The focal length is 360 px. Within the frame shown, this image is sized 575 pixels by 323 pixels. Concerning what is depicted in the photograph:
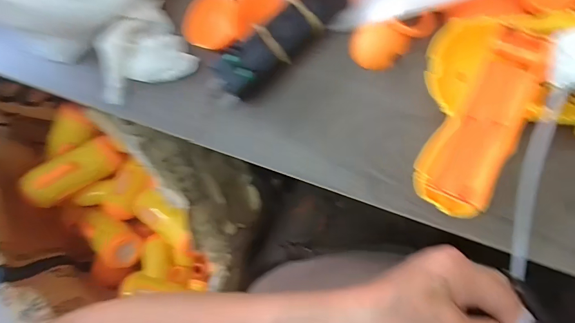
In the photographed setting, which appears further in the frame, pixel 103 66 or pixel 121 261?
pixel 121 261

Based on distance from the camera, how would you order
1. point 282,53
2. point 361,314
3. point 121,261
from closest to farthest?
point 361,314
point 282,53
point 121,261

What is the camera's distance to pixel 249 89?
0.269 meters

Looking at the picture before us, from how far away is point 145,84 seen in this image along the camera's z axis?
11.75 inches

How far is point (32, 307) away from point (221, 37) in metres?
0.406

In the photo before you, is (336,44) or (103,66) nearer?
(336,44)

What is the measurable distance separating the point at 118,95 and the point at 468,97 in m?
0.260

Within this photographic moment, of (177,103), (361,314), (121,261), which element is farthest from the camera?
(121,261)

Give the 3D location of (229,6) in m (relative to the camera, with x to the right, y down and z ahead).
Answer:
(-0.042, -0.115, 0.271)

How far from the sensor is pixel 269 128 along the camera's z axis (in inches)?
10.74

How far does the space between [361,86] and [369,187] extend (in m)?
0.074

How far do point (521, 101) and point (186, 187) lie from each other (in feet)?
1.001

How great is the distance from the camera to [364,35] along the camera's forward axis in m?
0.257

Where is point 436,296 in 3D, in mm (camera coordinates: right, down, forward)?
(82, 74, 192)

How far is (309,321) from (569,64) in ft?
0.695

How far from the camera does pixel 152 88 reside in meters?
0.297

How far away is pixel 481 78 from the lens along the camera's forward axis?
0.707 ft

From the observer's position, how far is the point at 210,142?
0.279m

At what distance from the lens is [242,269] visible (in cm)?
39.1

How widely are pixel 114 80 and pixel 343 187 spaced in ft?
0.650

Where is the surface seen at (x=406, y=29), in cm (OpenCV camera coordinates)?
(8.4, -9.3, 24.7)

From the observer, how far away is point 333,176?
10.36 inches
